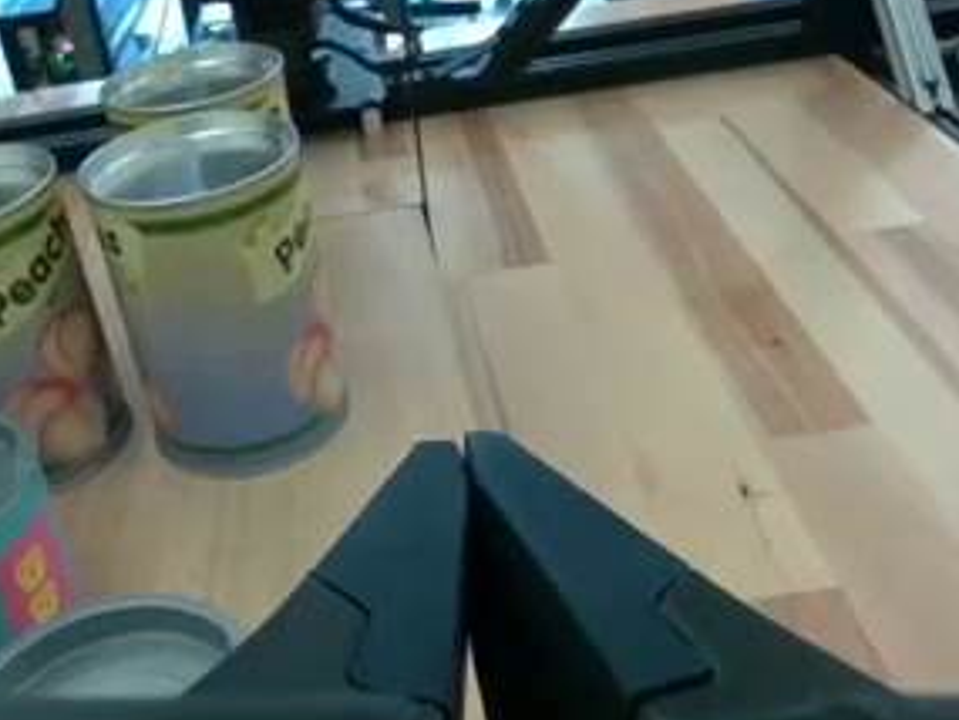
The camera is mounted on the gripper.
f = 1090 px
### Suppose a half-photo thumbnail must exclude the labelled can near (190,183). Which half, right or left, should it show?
right

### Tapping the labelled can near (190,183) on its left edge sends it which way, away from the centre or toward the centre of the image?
toward the centre

